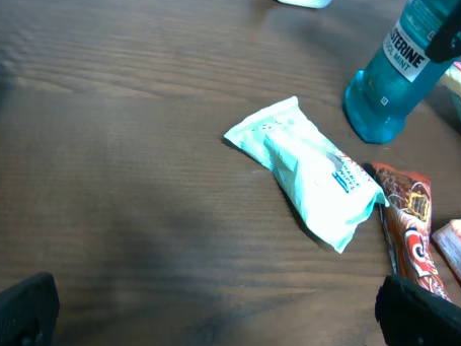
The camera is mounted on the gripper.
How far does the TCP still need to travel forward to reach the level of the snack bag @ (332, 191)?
~131 millimetres

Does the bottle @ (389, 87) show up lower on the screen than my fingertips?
no

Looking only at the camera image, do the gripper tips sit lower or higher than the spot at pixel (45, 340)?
higher

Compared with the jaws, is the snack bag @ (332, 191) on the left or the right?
right

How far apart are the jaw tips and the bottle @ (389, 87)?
~255 millimetres

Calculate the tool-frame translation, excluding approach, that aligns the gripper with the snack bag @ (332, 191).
83 millimetres right and 38 millimetres down

